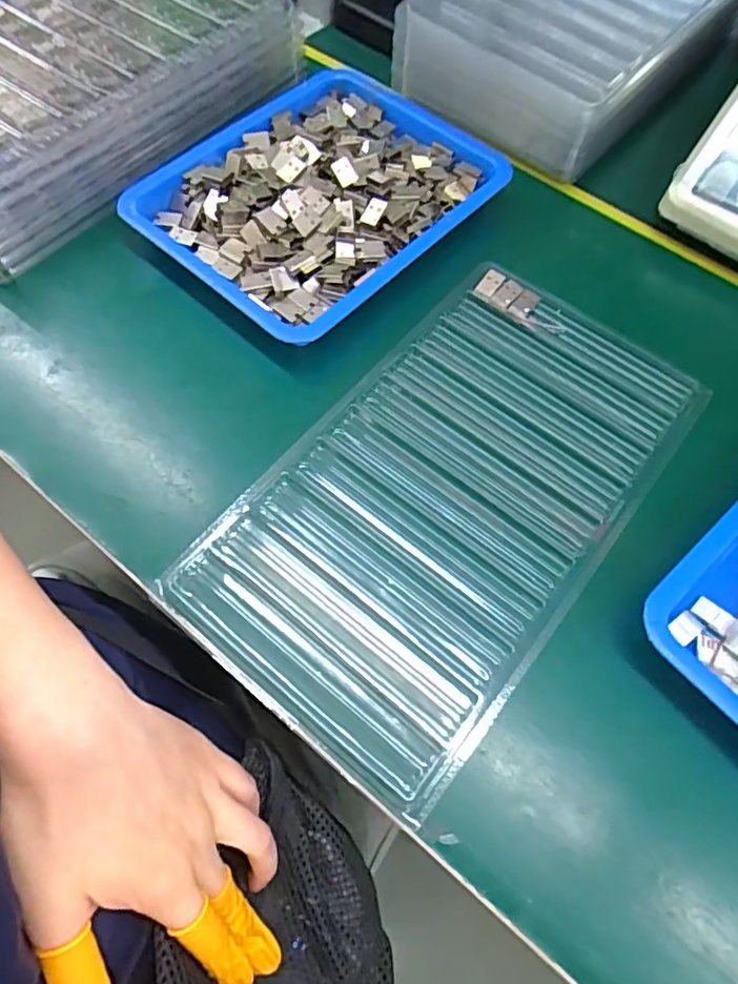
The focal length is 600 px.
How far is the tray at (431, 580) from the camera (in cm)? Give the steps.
Endpoints: (575, 311), (280, 717)
True span ≈ 27.0 cm
Span in pixels = √((575 − 280)² + (717 − 311)²) = 502 px
Depth = focal length × true span / span in pixels = 600 × 27.0 / 502 = 32.3 cm
